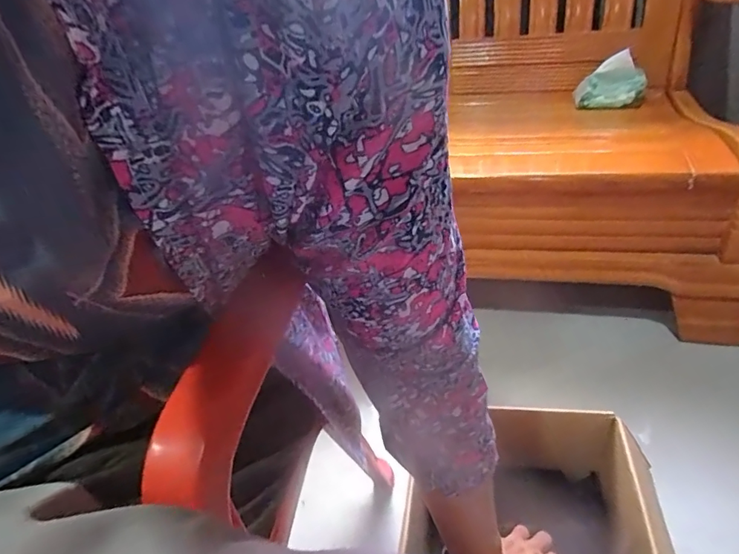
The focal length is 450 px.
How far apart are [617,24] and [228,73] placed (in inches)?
44.24

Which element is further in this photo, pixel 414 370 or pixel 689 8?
pixel 689 8

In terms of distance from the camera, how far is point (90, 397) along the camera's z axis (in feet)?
0.81

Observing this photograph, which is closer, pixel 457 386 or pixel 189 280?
pixel 189 280

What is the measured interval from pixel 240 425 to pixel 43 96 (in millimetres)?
138

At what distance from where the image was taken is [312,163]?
0.580 ft

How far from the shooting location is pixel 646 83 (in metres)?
0.95

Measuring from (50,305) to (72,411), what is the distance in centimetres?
8.9

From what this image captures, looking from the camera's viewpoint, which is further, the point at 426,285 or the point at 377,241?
the point at 426,285

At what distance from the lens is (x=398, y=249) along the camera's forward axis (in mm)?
221

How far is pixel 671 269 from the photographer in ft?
2.47

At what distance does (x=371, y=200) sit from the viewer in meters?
0.20

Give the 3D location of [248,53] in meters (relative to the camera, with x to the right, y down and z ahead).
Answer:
(-0.038, -0.071, 0.153)

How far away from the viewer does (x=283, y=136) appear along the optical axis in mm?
174

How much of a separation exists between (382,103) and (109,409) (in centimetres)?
21.0

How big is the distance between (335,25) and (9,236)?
123 mm

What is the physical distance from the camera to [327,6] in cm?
14.5

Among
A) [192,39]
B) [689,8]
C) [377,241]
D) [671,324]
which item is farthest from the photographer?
[689,8]

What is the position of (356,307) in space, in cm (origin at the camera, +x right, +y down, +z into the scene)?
(-0.6, 1.7, 24.5)

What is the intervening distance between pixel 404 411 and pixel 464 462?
0.07 m

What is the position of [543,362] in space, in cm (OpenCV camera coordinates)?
(58.0, 28.5, 143.3)

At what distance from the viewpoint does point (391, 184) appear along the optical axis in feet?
0.65

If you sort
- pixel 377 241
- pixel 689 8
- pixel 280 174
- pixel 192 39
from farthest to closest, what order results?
pixel 689 8
pixel 377 241
pixel 280 174
pixel 192 39
